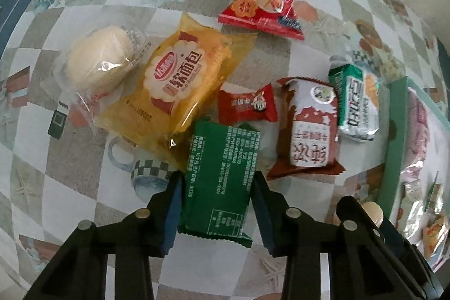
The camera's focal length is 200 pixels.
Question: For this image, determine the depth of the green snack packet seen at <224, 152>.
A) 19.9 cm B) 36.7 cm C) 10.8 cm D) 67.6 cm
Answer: C

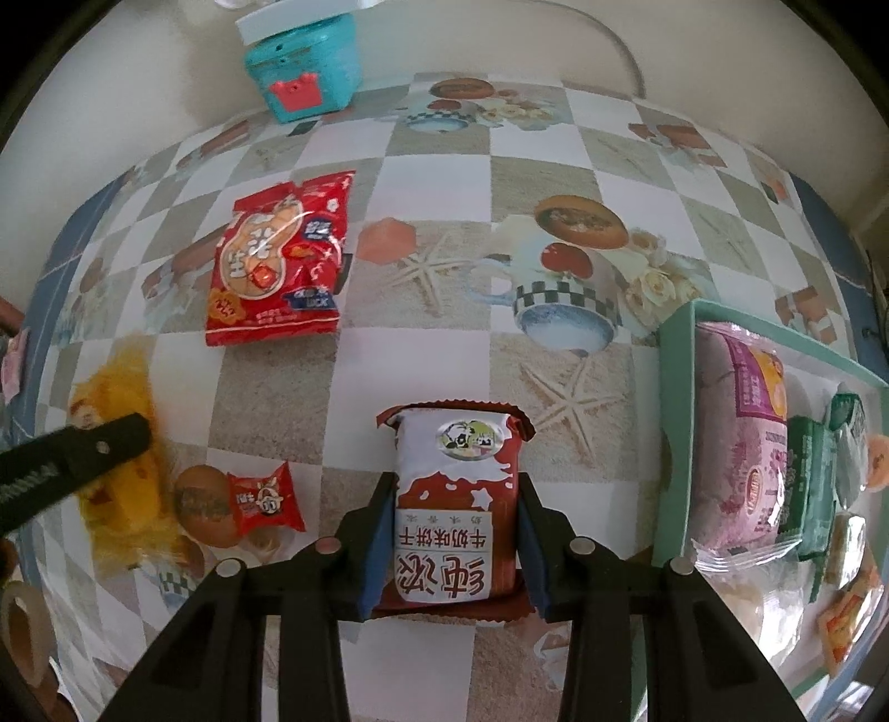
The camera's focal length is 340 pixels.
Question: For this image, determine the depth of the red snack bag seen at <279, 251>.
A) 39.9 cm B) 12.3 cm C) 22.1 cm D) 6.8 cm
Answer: B

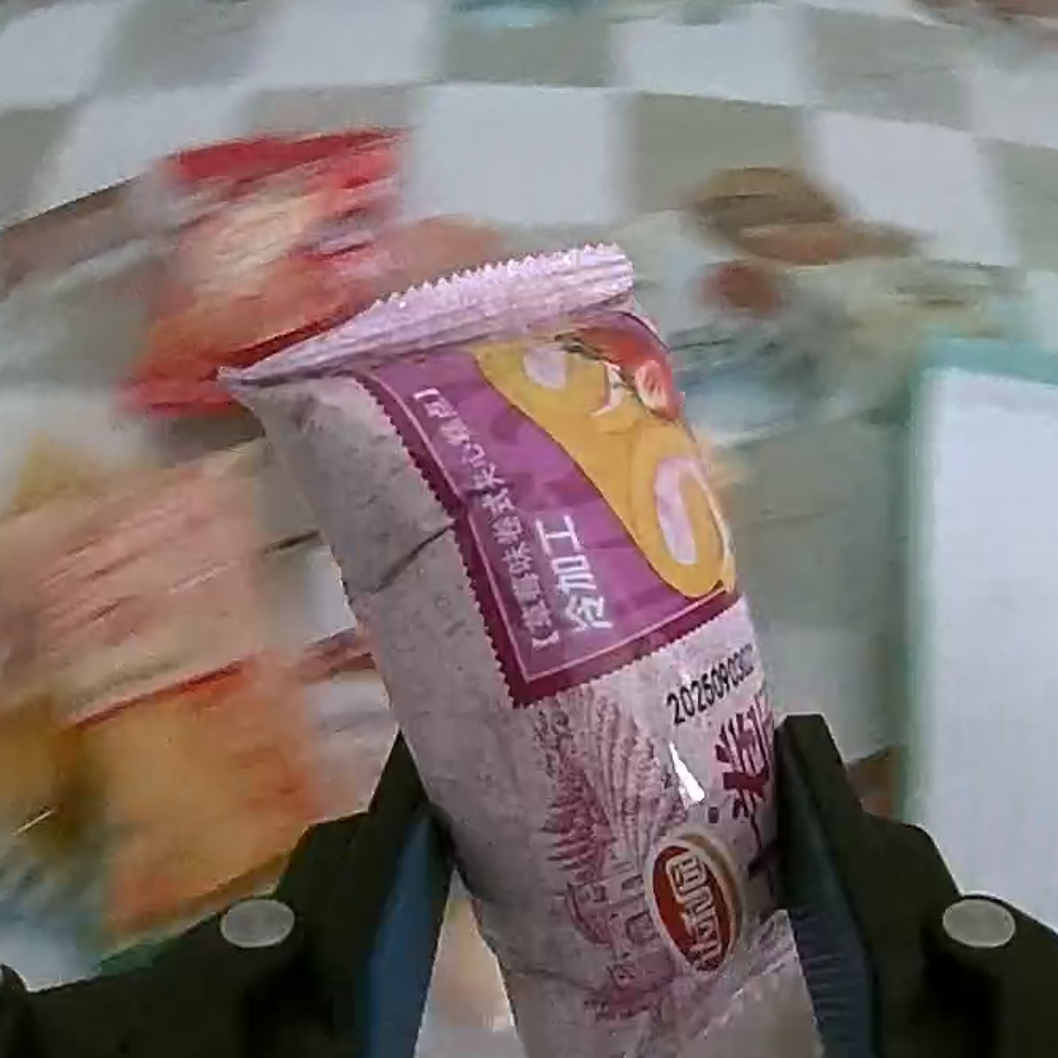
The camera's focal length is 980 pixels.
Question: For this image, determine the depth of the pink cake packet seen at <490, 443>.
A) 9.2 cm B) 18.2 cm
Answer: A

